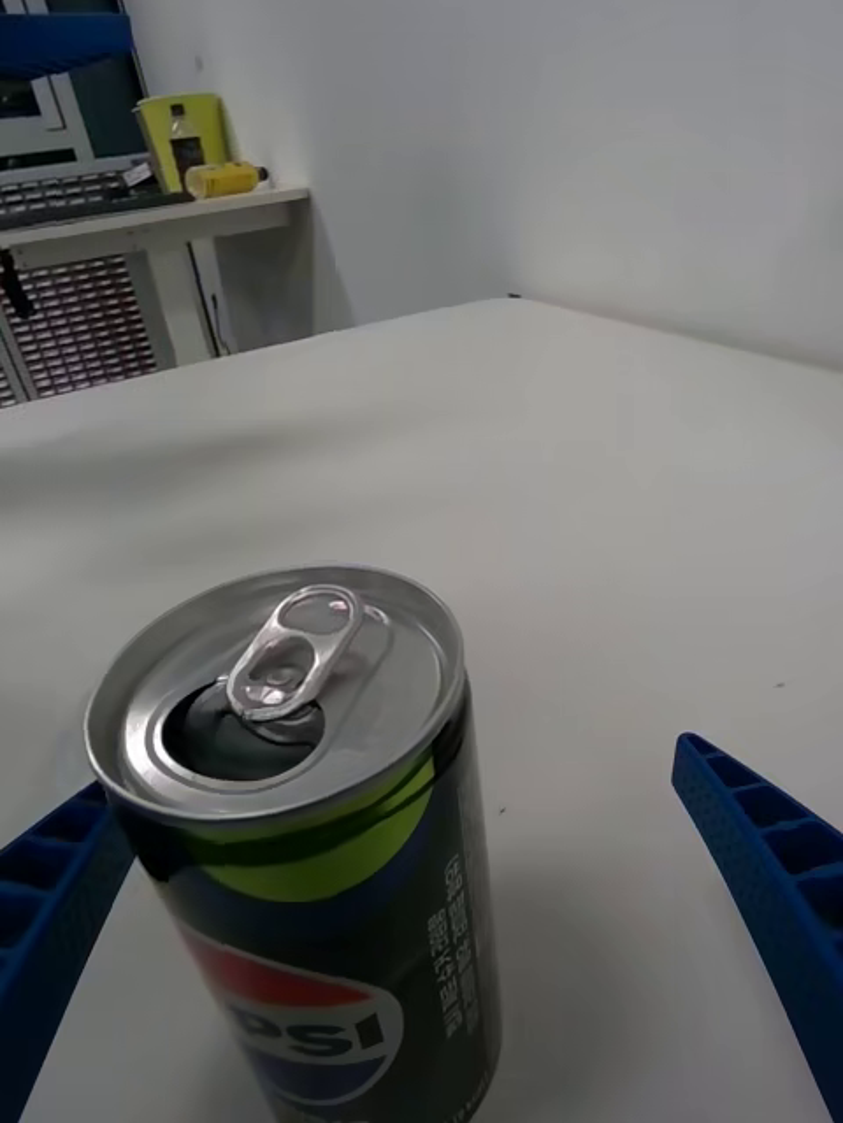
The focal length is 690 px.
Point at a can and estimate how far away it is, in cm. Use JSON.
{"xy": [308, 793], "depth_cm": 7.8}
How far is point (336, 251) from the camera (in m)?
1.336
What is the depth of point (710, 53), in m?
0.487
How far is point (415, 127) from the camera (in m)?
0.905
